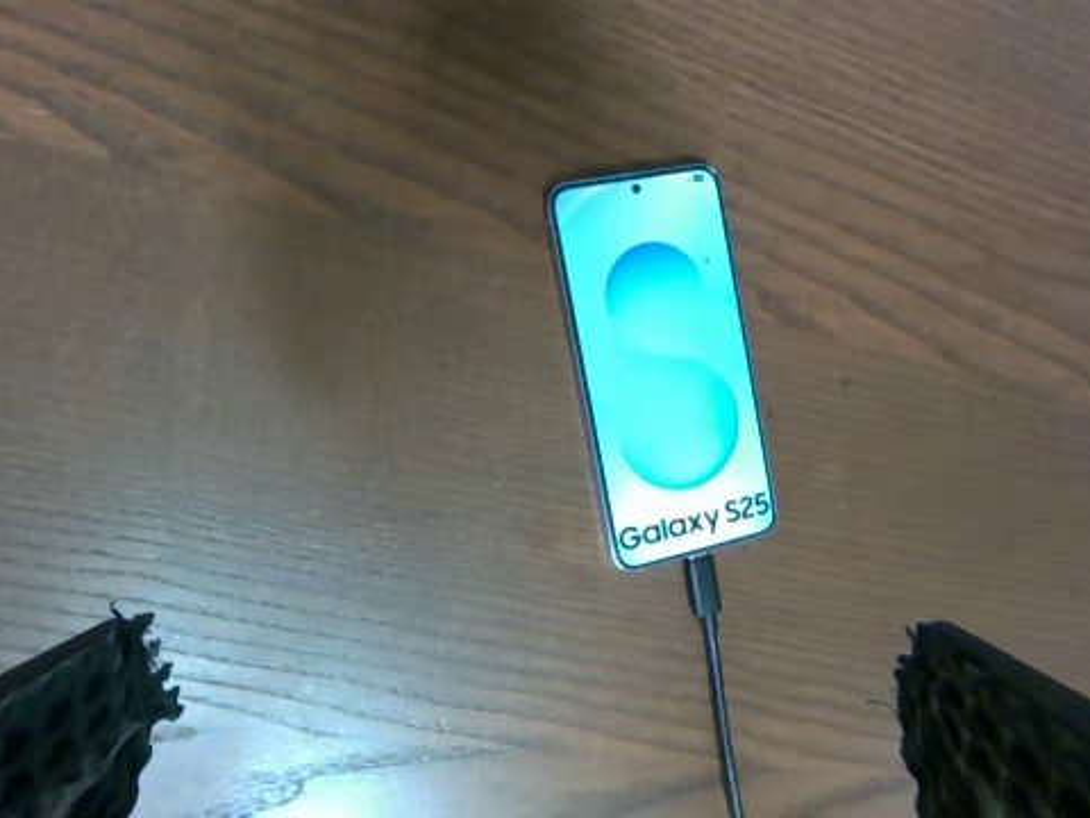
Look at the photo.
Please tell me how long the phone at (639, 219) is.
14.5cm
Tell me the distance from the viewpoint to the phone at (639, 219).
27.4cm
